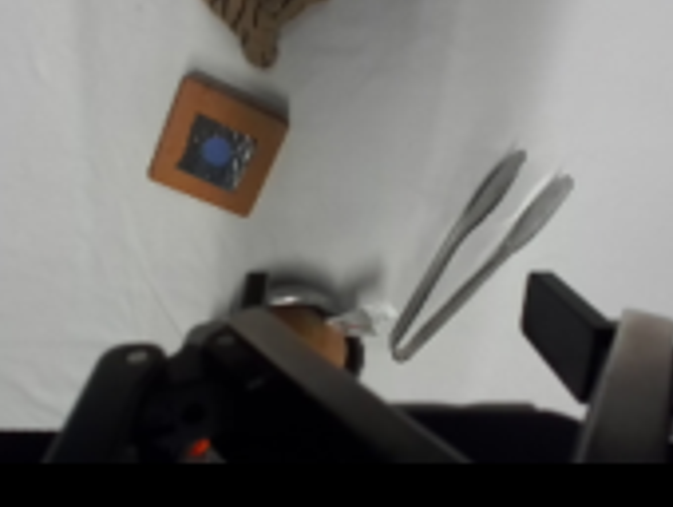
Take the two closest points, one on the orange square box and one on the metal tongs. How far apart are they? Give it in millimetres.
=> 186
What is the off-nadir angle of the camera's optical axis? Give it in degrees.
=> 26
